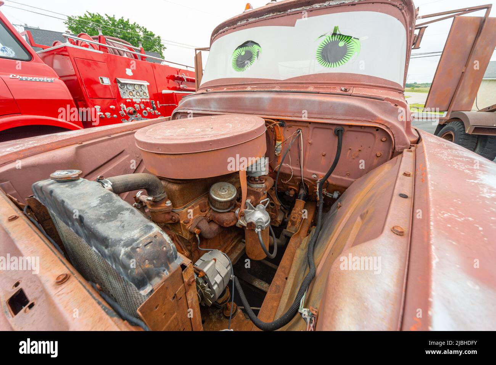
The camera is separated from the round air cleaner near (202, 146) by 72.3 cm.
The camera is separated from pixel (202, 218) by 93.0 cm.
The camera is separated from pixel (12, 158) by 88.4 cm.
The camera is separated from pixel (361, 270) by 44.9 cm.
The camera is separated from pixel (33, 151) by 94.5 cm.
